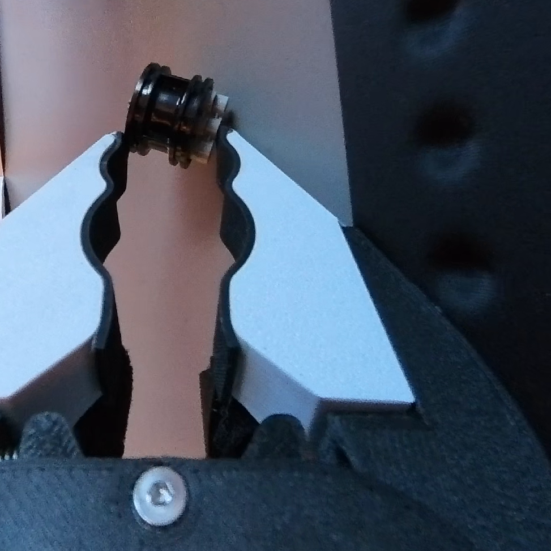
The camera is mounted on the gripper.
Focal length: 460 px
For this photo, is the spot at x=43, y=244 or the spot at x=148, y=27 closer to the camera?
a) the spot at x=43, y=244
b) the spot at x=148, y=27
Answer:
a
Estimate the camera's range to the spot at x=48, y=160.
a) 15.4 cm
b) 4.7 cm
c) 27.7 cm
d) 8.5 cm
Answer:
c
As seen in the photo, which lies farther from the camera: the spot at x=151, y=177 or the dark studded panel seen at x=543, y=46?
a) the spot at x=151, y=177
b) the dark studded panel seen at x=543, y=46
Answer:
a
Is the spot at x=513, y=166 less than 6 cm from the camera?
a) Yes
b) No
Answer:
b
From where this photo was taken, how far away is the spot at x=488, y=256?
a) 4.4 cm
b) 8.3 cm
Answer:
b
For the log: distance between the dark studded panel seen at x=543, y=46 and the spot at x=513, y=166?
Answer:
1.7 cm
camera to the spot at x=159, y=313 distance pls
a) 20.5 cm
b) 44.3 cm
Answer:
a
